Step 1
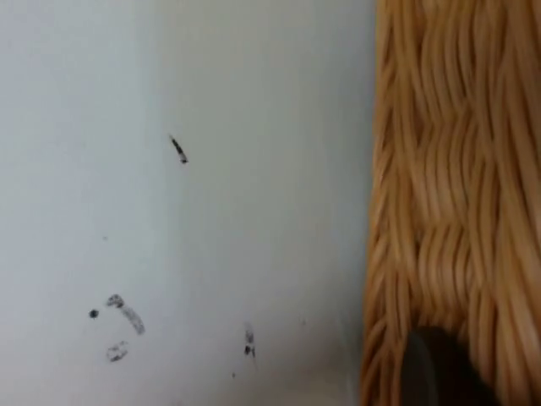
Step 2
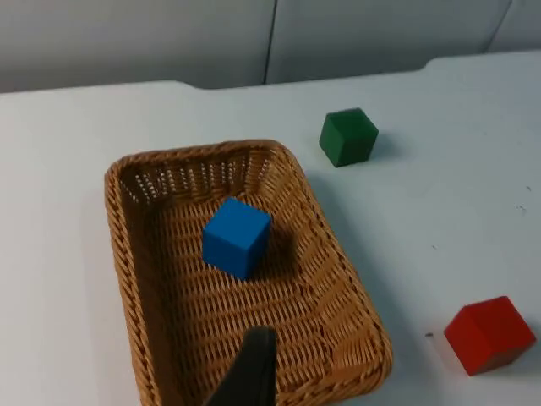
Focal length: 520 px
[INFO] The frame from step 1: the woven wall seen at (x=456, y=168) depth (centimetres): 11.5
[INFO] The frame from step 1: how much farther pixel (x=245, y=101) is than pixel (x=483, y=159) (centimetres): 4.2
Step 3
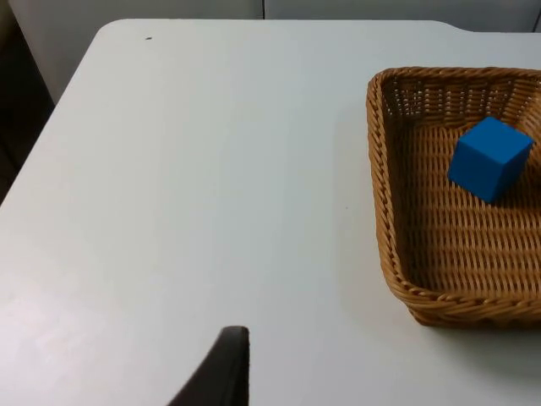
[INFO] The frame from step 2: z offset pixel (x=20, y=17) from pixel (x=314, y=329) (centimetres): 17.5
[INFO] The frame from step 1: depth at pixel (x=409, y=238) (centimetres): 12.8
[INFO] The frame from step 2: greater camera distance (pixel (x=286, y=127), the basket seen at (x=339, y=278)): pixel (x=286, y=127)
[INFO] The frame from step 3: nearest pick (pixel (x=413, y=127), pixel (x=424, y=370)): pixel (x=424, y=370)
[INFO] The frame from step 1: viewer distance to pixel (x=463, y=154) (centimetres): 11.4
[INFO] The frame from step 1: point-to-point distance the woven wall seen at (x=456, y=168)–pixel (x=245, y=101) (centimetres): 6.2
